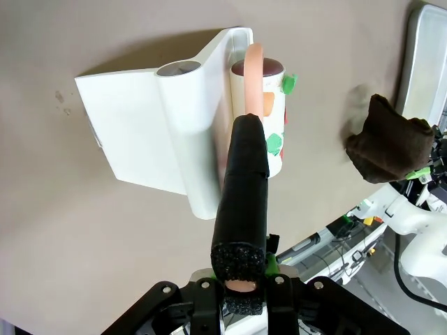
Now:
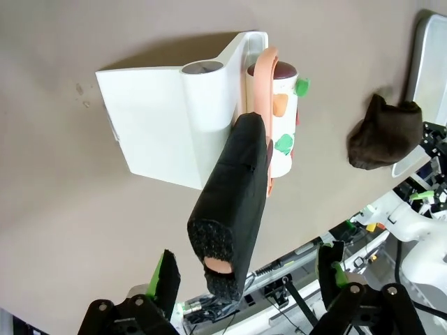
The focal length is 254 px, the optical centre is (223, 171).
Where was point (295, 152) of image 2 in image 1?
[284, 152]
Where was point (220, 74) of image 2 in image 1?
[197, 74]
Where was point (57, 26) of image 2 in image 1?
[34, 33]
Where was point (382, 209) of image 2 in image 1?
[379, 202]
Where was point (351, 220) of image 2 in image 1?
[348, 215]
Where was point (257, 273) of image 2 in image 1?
hidden
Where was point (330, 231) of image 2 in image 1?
[327, 226]
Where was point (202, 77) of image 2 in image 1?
[177, 79]
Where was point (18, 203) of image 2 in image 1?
[7, 213]
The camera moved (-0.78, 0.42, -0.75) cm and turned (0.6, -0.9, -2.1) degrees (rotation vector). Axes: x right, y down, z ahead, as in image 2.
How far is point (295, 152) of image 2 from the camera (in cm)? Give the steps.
In image 1: (284, 152)
Lens distortion: small
Without the rotation = (284, 152) rotated by (-0.6, 0.9, 2.1) degrees = (289, 157)
Disparity in x = 289 − 295 = -6 px, too small to triangulate
Estimated depth ≈ 32.3 cm
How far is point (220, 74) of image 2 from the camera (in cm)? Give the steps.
In image 1: (197, 74)
Lens distortion: too large to triangulate
Estimated depth ≈ 12.2 cm
